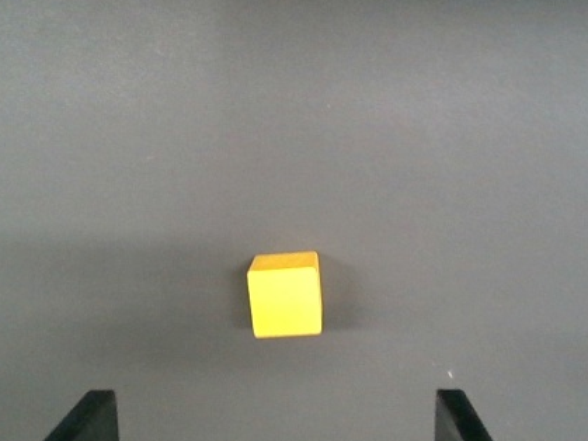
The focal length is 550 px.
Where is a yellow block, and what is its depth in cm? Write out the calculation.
Pixel: (284, 281)
Opposite edges: (250, 297), (320, 292)
Size in the image = sqrt((320 - 250)^2 + (297 - 292)^2) = 70 px
True size ≈ 5.0 cm
Distance = focal length * true size / size in the image = 550 * 5.0 / 70 = 39.3 cm
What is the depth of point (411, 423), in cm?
45.5
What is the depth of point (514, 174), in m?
0.42
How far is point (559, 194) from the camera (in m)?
0.42
